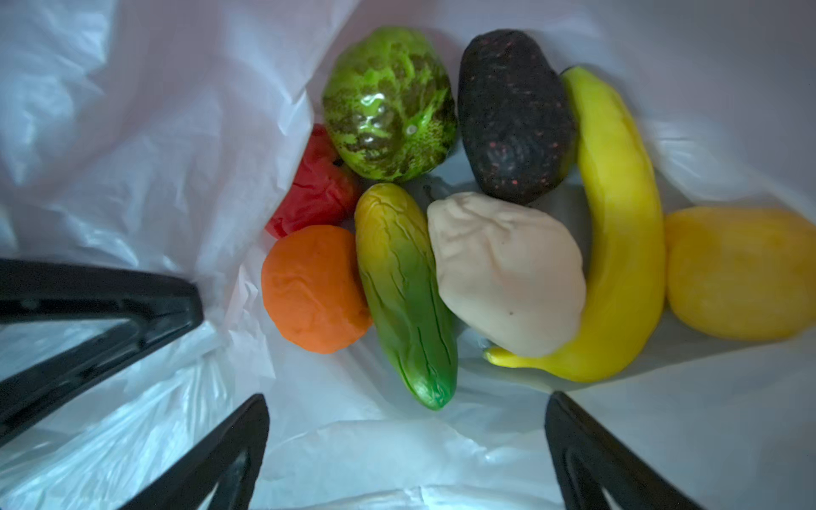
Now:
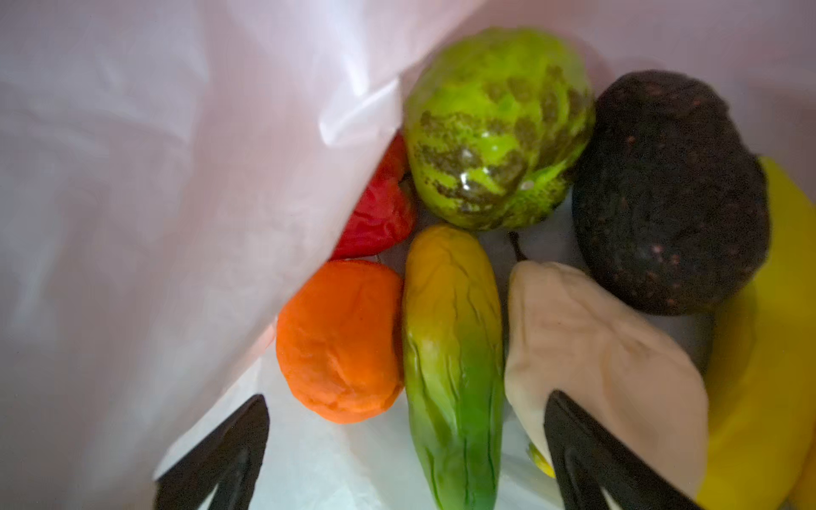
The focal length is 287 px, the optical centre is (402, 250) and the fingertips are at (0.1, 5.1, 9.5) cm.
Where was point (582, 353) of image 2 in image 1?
[475, 247]
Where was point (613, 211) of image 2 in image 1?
[470, 129]
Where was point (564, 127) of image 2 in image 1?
[414, 79]
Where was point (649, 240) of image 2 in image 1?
[488, 140]
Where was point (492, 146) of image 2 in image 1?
[368, 104]
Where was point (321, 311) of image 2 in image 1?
[289, 257]
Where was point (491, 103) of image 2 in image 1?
[360, 77]
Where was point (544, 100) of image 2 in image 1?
[393, 65]
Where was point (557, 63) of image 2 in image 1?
[398, 40]
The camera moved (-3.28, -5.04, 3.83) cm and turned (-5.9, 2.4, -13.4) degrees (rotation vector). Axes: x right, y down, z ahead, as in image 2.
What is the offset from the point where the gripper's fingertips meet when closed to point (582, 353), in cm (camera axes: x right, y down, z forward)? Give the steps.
Same point in image 1: (475, 247)
Lens distortion: small
Corrected for the turn = (475, 247) rotated by (5.9, -2.4, 13.4) degrees = (465, 233)
Parallax in y = 233 - 353 = -120 px
Pixels from centre = 233 - 250 = -17 px
Depth = (focal length * move down - pixels from centre * move ahead) / parallax = (287 * (-5.04) - (-17) * 3.83) / (-120) = (-1446.48 - (-65.11)) / (-120) = -1381.37 / (-120) = 11.5 cm
Right of the camera: about 7.2 cm
Down from the camera: about 3.8 cm
From the fingertips = (right, down, depth) - fingertips = (7.2, 3.8, 11.5) - (0.1, 5.1, 9.5) = (7.1, -1.3, 2.0) cm
Between the fingers? no
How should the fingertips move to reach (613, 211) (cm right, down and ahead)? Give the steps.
Same point in image 1: (470, 129)
Lens distortion: small
Corrected for the turn = (470, 129) rotated by (5.9, -2.4, 13.4) degrees = (491, 113)
Parallax in x = 491 - 613 = -122 px
Pixels from centre = 491 - 402 = 89 px
Depth = (focal length * move right - pixels from centre * move ahead) / parallax = (287 * (-3.28) - 89 * 3.83) / (-122) = (-941.36 - 340.87) / (-122) = -1282.23 / (-122) = 10.5 cm
Right of the camera: about 7.8 cm
Down from the camera: about -1.3 cm
From the fingertips = (right, down, depth) - fingertips = (7.8, -1.3, 10.5) - (0.1, 5.1, 9.5) = (7.7, -6.4, 1.0) cm
Between the fingers? no
